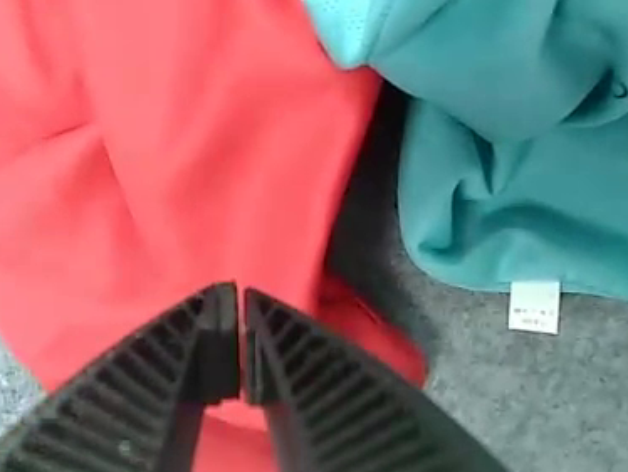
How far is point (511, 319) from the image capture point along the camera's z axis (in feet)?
0.748

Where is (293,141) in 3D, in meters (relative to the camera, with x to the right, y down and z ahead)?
(-0.005, -0.023, 0.180)

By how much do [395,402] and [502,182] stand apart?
0.134 metres

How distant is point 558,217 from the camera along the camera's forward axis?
0.746 feet

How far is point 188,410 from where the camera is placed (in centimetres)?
11.0

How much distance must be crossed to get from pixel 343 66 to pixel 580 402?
145mm

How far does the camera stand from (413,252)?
0.721 ft

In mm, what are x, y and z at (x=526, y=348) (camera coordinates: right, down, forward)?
(67, 35, 246)

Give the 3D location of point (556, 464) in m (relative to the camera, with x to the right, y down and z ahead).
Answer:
(0.077, 0.072, 0.251)

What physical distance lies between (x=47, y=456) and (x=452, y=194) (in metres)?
0.144

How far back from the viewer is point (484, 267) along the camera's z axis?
0.224 meters

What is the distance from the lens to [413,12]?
0.138 metres

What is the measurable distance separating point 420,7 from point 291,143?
54 millimetres

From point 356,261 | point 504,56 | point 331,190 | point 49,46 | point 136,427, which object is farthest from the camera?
point 356,261

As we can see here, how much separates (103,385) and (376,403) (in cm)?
3.7

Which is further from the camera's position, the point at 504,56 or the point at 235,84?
the point at 235,84

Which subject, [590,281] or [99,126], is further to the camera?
[590,281]

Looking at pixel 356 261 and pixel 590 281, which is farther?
pixel 356 261

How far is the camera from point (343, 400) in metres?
0.102

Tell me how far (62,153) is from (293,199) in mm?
83

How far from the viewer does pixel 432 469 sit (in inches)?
3.49

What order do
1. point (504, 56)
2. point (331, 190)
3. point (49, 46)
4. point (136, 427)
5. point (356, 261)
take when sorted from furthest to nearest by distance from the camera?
point (356, 261) > point (49, 46) > point (331, 190) > point (504, 56) > point (136, 427)

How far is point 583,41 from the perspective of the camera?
0.478 ft
